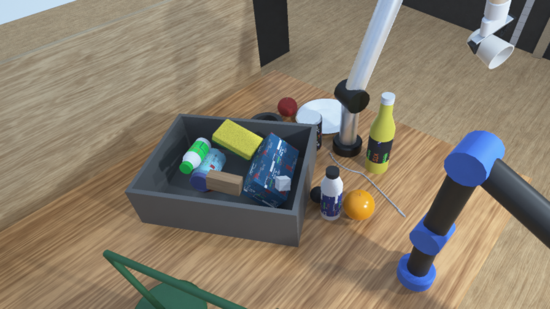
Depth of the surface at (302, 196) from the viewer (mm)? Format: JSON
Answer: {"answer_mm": 768}
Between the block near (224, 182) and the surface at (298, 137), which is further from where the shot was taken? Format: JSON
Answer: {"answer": "surface at (298, 137)"}
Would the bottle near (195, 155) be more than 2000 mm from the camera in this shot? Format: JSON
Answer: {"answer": false}
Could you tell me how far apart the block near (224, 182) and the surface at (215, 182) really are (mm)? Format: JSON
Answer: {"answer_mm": 24}
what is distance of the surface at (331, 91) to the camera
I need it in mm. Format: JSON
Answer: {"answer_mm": 2392}
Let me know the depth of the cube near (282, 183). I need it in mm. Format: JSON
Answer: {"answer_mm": 787}
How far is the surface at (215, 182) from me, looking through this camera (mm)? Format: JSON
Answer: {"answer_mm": 803}
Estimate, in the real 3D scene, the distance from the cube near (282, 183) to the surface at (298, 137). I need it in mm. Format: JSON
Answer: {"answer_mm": 194}
